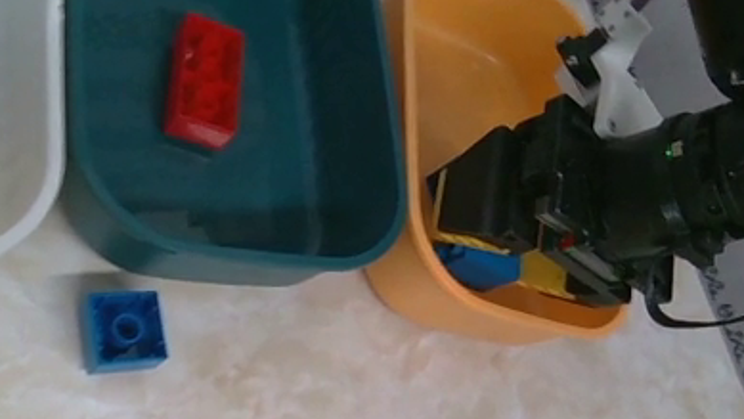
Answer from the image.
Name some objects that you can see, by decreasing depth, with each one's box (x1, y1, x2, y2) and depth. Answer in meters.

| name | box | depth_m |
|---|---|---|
| red toy brick | [164, 13, 245, 149] | 0.387 |
| blue toy brick | [80, 291, 168, 373] | 0.331 |

